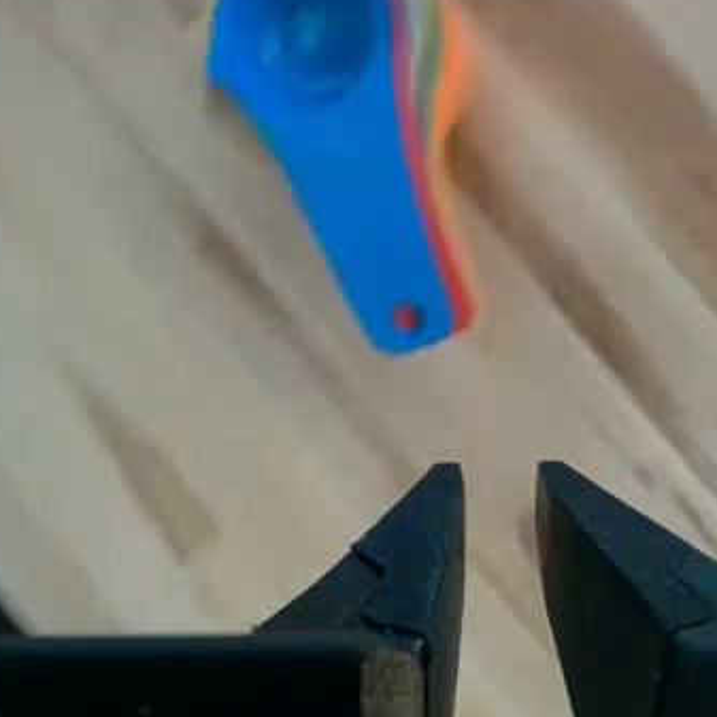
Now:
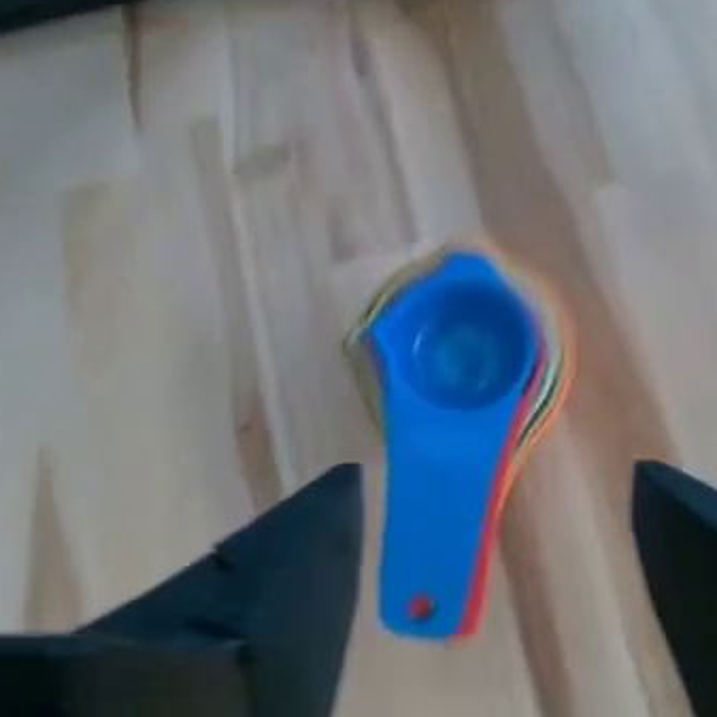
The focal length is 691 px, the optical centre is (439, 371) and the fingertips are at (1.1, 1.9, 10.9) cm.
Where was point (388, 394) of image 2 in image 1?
[253, 114]
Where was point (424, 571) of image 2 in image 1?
[391, 282]
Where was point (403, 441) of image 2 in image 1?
[294, 155]
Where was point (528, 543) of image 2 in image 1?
[506, 194]
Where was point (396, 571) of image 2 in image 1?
[364, 293]
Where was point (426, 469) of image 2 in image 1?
[334, 171]
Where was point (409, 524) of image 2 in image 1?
[349, 245]
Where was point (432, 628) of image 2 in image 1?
[427, 331]
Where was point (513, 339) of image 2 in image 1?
out of view
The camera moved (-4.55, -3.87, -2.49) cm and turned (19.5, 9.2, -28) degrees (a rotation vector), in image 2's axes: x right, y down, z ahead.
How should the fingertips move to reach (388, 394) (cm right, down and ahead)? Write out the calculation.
Match in image 1: (253, 114)
Lens distortion: small
With the camera's turn undone = (253, 114) rotated by (-19.5, -9.2, 28) degrees = (237, 267)
Shift in x = 237 - 388 = -151 px
Pixels from centre = 237 - 439 = -202 px
Depth = (focal length * move right - pixels from centre * move ahead) / shift = (691 * (-4.55) - (-202) * (-2.49)) / (-151) = (-3144.05 - 502.98) / (-151) = -3647.03 / (-151) = 24.2 cm
Right of the camera = (x - centre x) * depth / focal length = (388 - 439) * 24.2 / 691 = -1.8 cm
Down from the camera = (y - centre y) * depth / focal length = (394 - 371) * 24.2 / 691 = 0.8 cm
From the fingertips = (right, down, depth) - fingertips = (-1.8, 0.8, 24.2) - (1.1, 1.9, 10.9) = (-2.9, -1.1, 13.3) cm
Between the fingers? no
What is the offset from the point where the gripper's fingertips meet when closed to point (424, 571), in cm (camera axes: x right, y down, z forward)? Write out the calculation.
Match in image 1: (391, 282)
Lens distortion: small
With the camera's turn undone = (391, 282) rotated by (-19.5, -9.2, 28) degrees = (271, 471)
Shift in x = 271 - 424 = -153 px
Pixels from centre = 271 - 439 = -168 px
Depth = (focal length * move right - pixels from centre * move ahead) / shift = (691 * (-4.55) - (-168) * (-2.49)) / (-153) = (-3144.05 - 418.32) / (-153) = -3562.37 / (-153) = 23.3 cm
Right of the camera = (x - centre x) * depth / focal length = (424 - 439) * 23.3 / 691 = -0.5 cm
Down from the camera = (y - centre y) * depth / focal length = (571 - 371) * 23.3 / 691 = 6.7 cm
From the fingertips = (right, down, depth) - fingertips = (-0.5, 6.7, 23.3) - (1.1, 1.9, 10.9) = (-1.6, 4.8, 12.4) cm
Between the fingers? no
